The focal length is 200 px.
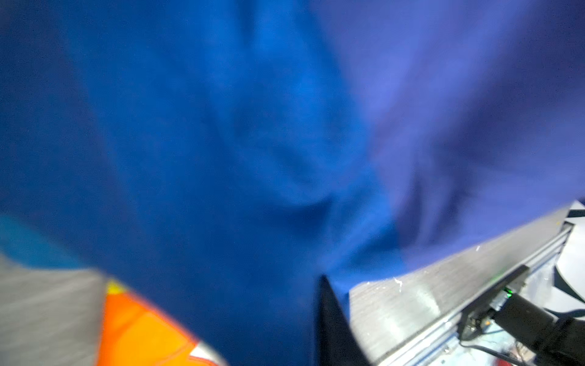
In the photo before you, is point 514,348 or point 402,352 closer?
point 402,352

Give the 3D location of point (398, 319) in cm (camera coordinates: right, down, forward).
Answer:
(11.9, 16.0, 24.5)

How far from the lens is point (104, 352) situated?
0.103 meters

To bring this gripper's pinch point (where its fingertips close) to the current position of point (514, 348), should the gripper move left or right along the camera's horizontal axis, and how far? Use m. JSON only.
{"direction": "right", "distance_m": 0.469}

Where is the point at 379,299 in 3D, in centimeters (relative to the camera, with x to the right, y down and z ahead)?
(8.5, 12.0, 21.3)

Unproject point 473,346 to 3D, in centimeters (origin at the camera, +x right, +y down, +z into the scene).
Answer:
(33.1, 30.2, 38.6)

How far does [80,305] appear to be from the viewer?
9.7 centimetres

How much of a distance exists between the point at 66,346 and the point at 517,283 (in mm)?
603

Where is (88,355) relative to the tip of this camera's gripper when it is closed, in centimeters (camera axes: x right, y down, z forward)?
(-10.7, 3.5, 1.1)

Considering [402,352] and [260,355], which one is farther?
[402,352]

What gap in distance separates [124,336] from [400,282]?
0.233 m

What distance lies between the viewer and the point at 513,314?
1.108 ft

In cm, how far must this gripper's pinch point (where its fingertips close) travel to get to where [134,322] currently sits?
8.2

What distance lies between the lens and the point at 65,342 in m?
0.099

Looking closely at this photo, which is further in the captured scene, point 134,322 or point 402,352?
point 402,352

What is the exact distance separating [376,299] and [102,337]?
21.3 centimetres

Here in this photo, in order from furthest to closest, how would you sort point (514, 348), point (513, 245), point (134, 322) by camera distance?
1. point (514, 348)
2. point (513, 245)
3. point (134, 322)

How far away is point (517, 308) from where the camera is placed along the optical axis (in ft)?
1.102

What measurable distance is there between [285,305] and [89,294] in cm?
9.5

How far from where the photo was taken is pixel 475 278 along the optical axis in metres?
0.316

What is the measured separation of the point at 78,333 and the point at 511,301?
0.541 meters

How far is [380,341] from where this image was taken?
0.794 feet

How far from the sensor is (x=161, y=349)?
0.362 ft

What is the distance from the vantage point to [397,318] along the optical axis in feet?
0.801

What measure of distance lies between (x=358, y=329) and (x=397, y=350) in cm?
11.0

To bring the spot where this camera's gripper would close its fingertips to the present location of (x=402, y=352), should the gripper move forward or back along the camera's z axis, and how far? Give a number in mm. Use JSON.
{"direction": "forward", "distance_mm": 183}

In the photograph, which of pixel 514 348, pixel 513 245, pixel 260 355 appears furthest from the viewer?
pixel 514 348
